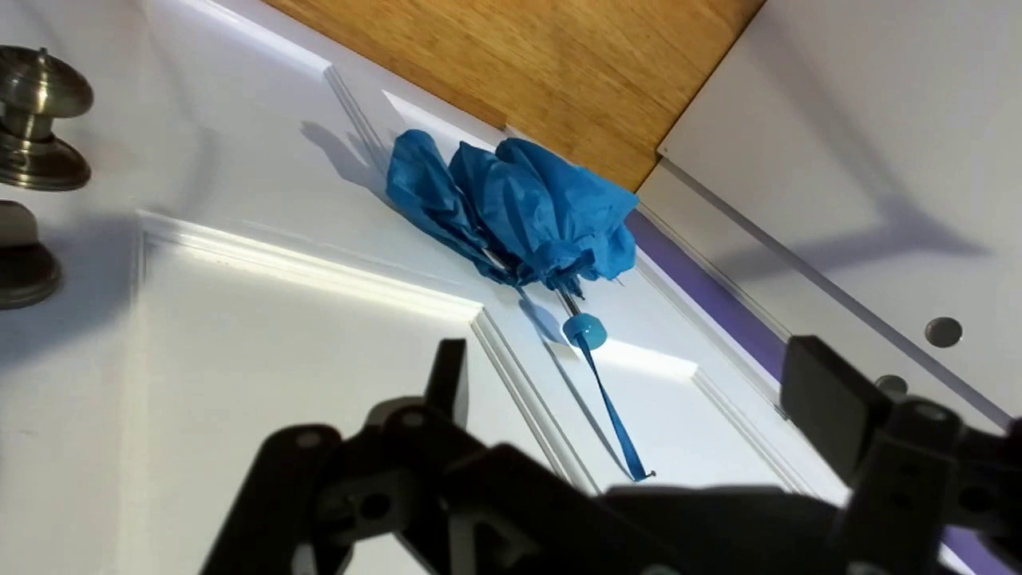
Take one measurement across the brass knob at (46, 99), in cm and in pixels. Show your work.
Real size ~ 7.8 cm
Edges: (46, 50), (46, 190)
Size in the image = 190 - 50 = 140 px
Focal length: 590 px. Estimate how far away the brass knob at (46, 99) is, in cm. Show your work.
Distance = focal length * real size / size in the image = 590 * 7.8 / 140 = 32.9 cm
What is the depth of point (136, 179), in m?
0.402
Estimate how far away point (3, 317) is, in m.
0.262
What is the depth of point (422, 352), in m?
0.449
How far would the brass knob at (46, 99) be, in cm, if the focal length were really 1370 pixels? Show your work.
Distance = focal length * real size / size in the image = 1370 * 7.8 / 140 = 76.3 cm
